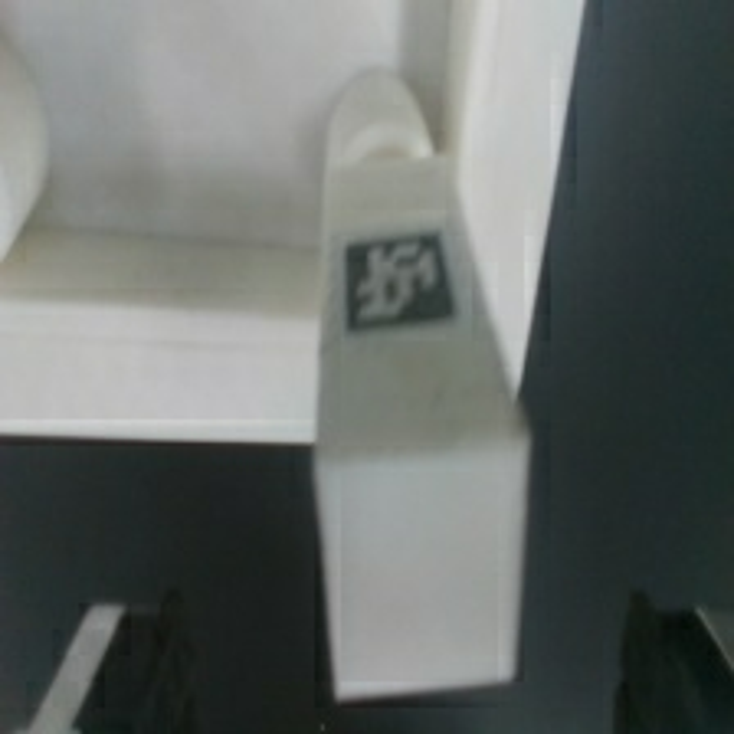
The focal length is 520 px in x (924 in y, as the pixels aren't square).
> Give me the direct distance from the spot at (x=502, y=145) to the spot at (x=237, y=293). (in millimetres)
It's about 78 mm.
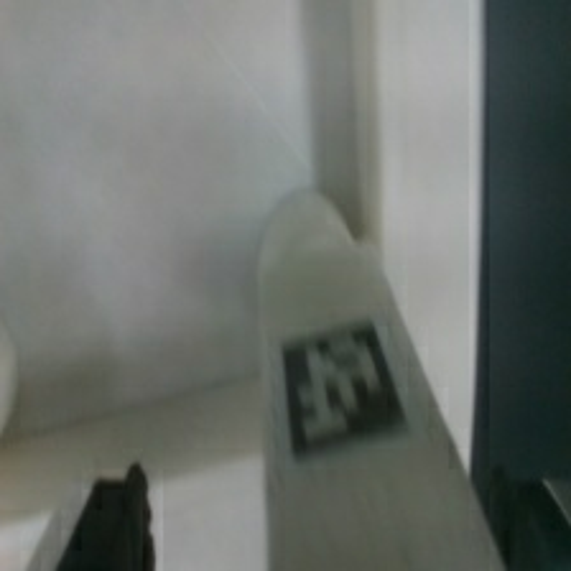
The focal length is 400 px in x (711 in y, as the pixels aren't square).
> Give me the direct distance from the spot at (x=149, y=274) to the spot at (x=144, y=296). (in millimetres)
It's about 5 mm.
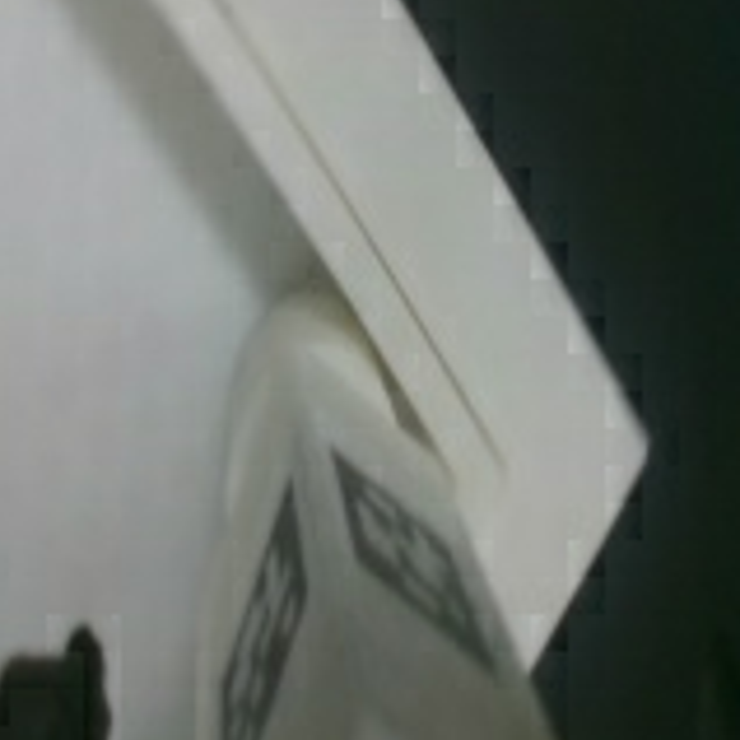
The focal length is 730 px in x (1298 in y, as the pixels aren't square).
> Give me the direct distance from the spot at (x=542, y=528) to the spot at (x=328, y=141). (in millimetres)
It's about 58 mm.
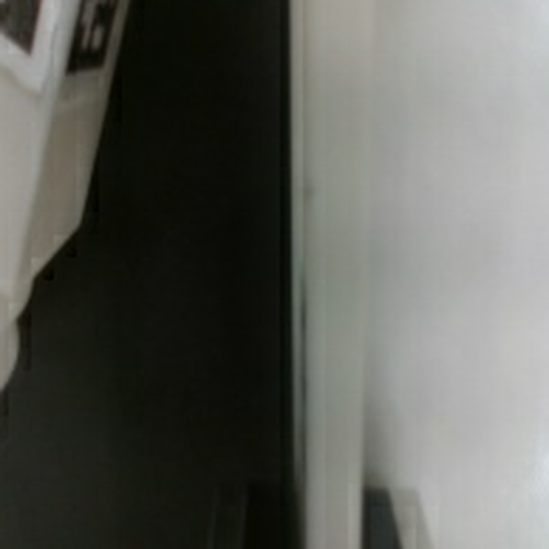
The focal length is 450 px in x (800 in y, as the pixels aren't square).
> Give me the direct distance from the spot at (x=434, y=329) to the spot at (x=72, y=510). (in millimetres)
It's about 95 mm.
